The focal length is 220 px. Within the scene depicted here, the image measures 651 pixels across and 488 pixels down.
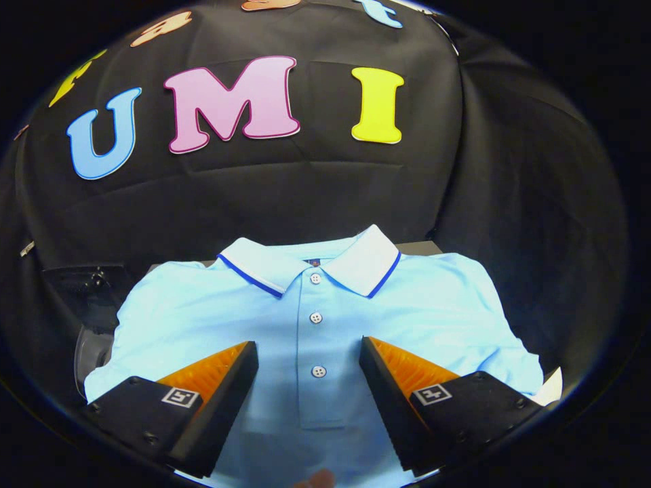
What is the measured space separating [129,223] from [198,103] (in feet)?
1.544

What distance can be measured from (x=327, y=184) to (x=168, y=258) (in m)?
0.599

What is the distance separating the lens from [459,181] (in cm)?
66.5

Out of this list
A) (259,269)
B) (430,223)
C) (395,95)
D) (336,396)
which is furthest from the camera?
(430,223)

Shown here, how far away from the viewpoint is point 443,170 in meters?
0.668

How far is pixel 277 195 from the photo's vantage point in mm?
620

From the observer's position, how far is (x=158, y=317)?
0.157 metres

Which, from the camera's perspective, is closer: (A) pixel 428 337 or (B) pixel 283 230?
(A) pixel 428 337

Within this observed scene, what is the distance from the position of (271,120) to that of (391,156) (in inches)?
14.63

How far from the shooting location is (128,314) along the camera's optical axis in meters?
0.151

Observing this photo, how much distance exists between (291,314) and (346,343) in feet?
0.168

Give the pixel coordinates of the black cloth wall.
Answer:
[501, 204]

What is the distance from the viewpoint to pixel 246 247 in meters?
0.227

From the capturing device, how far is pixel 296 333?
0.503ft

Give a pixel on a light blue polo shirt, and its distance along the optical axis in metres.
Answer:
[304,318], 0.163 metres

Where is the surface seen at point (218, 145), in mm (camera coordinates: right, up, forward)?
(-277, 305, 485)

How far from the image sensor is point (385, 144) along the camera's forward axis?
591 millimetres

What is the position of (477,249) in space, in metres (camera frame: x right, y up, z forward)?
(0.556, -0.017, 0.677)

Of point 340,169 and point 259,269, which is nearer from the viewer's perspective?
point 259,269
